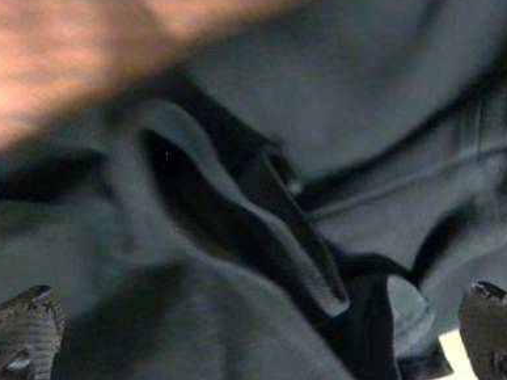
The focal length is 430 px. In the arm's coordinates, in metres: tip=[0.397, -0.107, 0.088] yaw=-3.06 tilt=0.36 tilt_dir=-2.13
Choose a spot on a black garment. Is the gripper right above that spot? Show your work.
Black garment: pixel (412, 144)
Where the gripper would land: (225, 230)
Gap right in the image ≈ 0.081 m
Gap up in the image ≈ 0.025 m
Image right, in the arm's axes = (cos(yaw), sin(yaw)) = (cos(-3.06), sin(-3.06)) = (-0.997, -0.082)
Image up, in the arm's axes = (-sin(yaw), cos(yaw)) = (0.082, -0.997)
Move = gap right × image right + gap up × image up = 0.081 × (-0.997, -0.082) + 0.025 × (0.082, -0.997) = (-0.079, -0.032) m
New position = tip + move = (0.397, -0.107) + (-0.079, -0.032) = (0.318, -0.139) m
Distance to move = √((-0.079)² + (-0.032)²) = 0.085 m
Lined up (within 0.02 m)? 0.085 ≥ 0.02, so no
